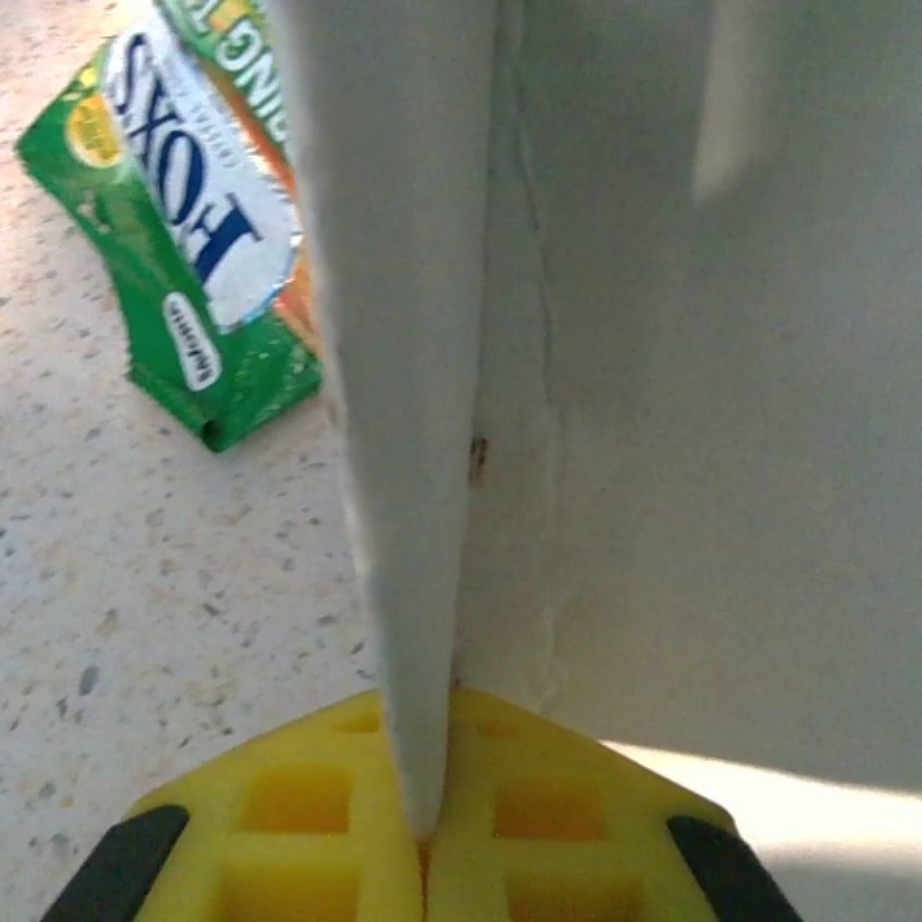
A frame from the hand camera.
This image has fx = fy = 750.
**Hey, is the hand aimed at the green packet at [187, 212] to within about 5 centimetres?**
Nope.

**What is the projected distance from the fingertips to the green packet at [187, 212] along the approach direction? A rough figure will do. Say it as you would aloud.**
Ten centimetres.

